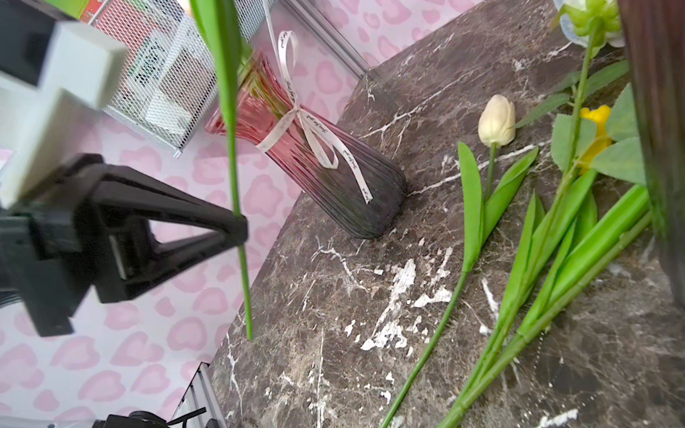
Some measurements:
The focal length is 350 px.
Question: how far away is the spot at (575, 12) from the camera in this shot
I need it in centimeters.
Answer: Roughly 26.7 centimeters

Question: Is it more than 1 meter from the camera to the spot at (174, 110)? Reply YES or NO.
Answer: NO

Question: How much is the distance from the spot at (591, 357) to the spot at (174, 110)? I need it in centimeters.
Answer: Roughly 68.4 centimeters

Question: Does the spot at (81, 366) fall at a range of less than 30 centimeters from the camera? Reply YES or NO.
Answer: NO

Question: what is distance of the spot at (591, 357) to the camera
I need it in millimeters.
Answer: Roughly 181 millimeters

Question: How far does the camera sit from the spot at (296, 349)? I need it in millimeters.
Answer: Roughly 477 millimeters

